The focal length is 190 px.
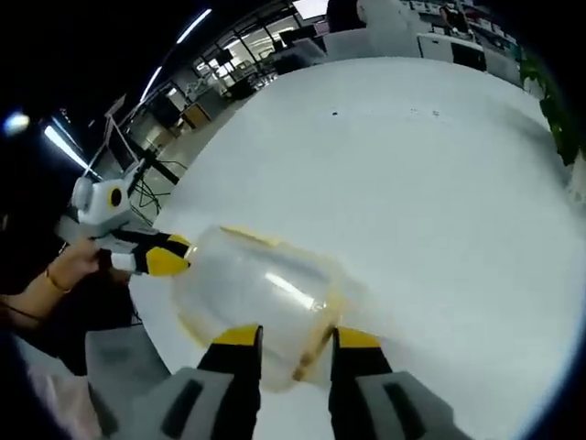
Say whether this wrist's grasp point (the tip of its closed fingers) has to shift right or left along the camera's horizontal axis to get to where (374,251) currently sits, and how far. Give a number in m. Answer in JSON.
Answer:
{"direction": "right", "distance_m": 0.072}

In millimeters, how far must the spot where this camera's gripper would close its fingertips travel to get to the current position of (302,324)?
59

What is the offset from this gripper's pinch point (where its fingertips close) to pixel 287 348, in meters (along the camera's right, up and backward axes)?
(-0.018, -0.058, -0.039)

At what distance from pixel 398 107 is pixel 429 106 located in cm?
7.1

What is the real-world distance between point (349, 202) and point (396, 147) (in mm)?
123

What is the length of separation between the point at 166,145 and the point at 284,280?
5.509 metres

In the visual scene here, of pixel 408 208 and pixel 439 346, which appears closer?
pixel 439 346

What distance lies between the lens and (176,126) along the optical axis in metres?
3.659

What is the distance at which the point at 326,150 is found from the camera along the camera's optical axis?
29.2 centimetres

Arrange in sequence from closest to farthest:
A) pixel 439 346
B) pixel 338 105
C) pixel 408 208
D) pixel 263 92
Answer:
pixel 439 346
pixel 408 208
pixel 338 105
pixel 263 92

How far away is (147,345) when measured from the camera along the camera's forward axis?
0.923 ft

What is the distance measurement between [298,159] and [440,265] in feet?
0.869

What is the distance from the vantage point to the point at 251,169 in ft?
1.183

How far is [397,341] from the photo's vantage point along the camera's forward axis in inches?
5.32

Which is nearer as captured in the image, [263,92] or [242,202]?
[242,202]

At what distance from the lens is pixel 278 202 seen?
28.0 cm

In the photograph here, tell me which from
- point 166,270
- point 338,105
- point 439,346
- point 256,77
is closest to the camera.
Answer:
point 439,346

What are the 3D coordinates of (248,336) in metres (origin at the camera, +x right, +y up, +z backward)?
(-0.025, -0.056, -0.093)

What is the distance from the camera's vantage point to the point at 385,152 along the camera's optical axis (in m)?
0.239

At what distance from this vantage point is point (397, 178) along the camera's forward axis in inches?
8.35

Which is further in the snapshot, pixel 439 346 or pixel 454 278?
pixel 454 278

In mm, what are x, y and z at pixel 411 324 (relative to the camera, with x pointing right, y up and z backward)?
(107, -81, -137)

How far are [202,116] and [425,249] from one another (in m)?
4.611

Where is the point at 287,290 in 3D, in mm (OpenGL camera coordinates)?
(-7, -60, -200)

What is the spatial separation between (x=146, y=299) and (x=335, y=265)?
437 mm

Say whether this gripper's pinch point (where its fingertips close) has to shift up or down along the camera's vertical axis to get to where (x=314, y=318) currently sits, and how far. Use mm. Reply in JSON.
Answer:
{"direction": "down", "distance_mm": 27}

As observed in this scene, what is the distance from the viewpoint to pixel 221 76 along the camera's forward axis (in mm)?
3082
